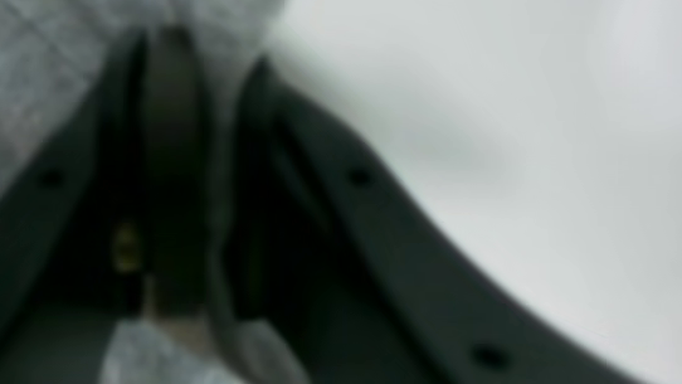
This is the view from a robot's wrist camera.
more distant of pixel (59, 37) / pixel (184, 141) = pixel (59, 37)
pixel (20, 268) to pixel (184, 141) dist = 3.4 cm
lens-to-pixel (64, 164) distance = 8.0 cm
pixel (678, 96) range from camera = 14.6 cm
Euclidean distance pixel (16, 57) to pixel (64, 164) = 7.9 cm
